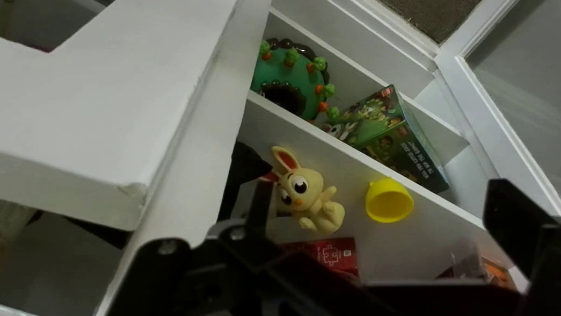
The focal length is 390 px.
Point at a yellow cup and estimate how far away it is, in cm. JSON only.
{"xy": [390, 200], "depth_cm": 50.2}
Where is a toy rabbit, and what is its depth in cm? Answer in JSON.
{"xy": [308, 195], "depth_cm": 47.2}
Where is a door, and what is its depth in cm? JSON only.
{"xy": [96, 84], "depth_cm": 17.0}
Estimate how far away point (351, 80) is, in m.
0.763
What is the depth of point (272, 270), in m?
0.092
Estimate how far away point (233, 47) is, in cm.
44.4
